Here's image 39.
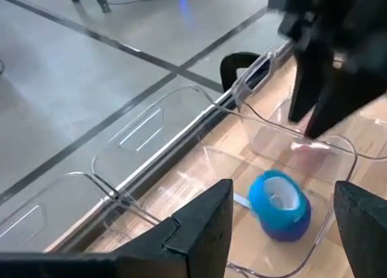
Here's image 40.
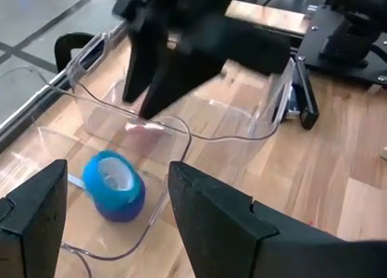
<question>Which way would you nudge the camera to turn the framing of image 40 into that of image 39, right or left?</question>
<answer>left</answer>
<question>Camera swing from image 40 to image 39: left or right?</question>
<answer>left</answer>
